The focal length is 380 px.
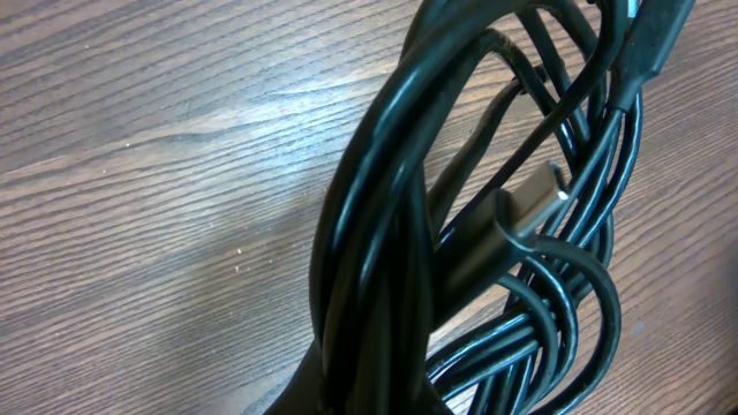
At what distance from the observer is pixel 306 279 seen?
238mm

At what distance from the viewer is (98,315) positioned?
0.21 meters

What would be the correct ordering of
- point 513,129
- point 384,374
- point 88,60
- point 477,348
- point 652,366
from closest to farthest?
1. point 384,374
2. point 477,348
3. point 88,60
4. point 513,129
5. point 652,366

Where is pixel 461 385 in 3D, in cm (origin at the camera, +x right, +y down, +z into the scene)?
(2.6, 5.1, 10.7)

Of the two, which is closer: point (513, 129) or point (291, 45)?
point (291, 45)

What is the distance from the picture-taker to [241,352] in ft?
0.75

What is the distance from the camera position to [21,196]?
203 mm

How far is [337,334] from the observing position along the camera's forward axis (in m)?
0.07

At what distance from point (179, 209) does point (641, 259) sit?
1.126 ft

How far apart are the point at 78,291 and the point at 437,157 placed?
231 millimetres

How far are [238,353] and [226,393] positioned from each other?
0.03 m

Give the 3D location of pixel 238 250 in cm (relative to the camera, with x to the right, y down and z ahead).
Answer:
(-8.1, 2.6, 22.9)

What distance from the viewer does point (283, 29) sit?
236 mm

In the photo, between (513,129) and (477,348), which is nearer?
(477,348)

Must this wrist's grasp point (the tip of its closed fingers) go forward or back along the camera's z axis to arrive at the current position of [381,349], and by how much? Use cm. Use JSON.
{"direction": "back", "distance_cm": 3.2}

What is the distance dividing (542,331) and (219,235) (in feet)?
0.61

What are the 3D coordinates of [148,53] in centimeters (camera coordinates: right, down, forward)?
(-13.0, -9.1, 21.8)

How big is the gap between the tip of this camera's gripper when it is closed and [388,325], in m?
0.03

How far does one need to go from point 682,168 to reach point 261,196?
337 millimetres

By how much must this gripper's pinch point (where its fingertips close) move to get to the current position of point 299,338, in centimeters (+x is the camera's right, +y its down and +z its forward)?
(-4.4, 4.9, 14.1)

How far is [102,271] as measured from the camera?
21.1 cm

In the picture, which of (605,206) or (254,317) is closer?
(605,206)

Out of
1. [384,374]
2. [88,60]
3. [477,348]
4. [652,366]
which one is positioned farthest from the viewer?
[652,366]

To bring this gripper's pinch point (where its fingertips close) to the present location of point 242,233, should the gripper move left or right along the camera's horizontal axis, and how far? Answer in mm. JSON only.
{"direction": "left", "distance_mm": 77}

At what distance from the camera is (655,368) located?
0.30m

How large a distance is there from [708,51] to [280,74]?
1.173 feet

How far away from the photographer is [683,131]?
0.31m
